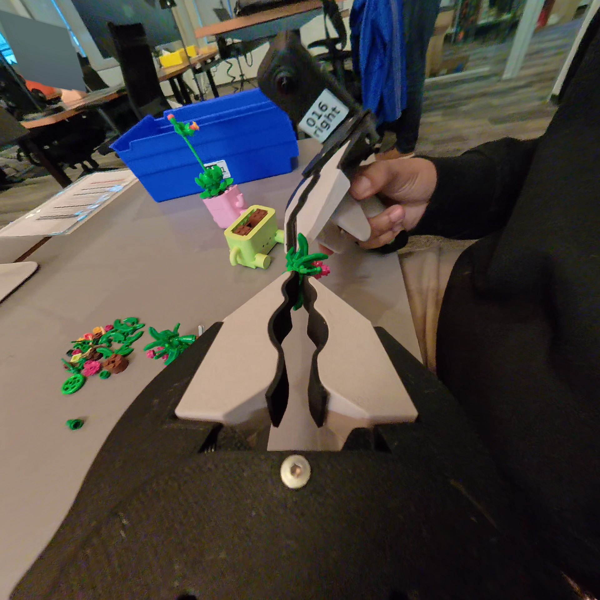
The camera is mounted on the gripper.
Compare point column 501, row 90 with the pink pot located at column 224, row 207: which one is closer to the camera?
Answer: The pink pot located at column 224, row 207 is in front.
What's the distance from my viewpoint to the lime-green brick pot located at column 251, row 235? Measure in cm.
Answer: Close to 27.3 centimetres.
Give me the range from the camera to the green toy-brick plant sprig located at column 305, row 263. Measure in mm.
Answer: About 151 millimetres.
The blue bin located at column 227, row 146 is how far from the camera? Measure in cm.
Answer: Somewhere near 41.4 centimetres.
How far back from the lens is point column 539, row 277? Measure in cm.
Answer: Estimated at 16.7 centimetres.
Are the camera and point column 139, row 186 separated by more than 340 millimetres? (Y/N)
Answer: Y
